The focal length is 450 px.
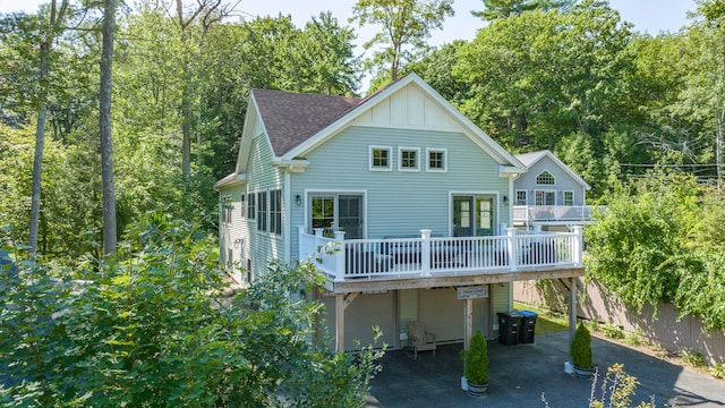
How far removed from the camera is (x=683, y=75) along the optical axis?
3409 cm

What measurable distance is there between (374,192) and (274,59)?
84.2ft

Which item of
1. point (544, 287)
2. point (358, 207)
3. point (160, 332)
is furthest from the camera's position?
point (544, 287)

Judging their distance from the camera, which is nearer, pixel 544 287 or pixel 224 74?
pixel 544 287

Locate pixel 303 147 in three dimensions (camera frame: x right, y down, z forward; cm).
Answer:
(-144, -136, 1090)

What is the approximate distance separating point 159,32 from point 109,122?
10726 mm

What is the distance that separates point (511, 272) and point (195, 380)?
8802 mm

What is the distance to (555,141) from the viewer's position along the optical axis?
1551 inches

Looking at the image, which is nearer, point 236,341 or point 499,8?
point 236,341

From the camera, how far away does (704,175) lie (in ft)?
110

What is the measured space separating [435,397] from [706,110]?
3008cm

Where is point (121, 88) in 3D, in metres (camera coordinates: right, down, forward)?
(-10.61, -5.07, 19.83)

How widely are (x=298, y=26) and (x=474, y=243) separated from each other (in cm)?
3252

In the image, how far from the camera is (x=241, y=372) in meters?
2.90

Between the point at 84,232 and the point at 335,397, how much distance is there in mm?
2117

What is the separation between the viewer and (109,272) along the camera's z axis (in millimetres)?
2980

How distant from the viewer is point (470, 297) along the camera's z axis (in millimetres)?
9938

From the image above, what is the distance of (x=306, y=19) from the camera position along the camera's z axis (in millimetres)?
35250

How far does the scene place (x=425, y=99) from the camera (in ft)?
40.4

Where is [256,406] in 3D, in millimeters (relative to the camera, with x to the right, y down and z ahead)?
(-735, 1403, 3121)

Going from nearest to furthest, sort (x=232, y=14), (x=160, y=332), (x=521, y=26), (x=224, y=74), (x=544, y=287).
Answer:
(x=160, y=332), (x=544, y=287), (x=232, y=14), (x=224, y=74), (x=521, y=26)

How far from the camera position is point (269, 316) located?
3.11 m

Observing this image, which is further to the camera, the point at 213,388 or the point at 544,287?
the point at 544,287
